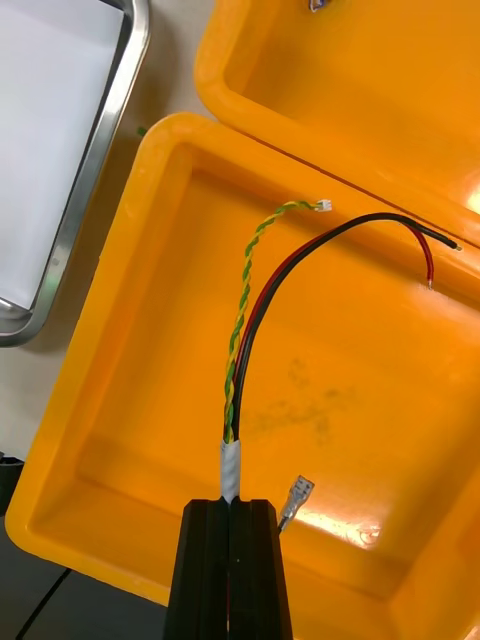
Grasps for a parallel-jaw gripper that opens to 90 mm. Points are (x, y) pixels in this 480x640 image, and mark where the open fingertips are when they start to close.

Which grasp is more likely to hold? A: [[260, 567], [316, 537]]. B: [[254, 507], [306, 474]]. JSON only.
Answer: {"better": "B", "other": "misses"}

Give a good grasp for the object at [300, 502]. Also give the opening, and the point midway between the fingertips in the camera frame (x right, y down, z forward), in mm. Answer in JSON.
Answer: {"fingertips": [[260, 517], [315, 481]], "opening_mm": 49, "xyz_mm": [40, 128, 278]}

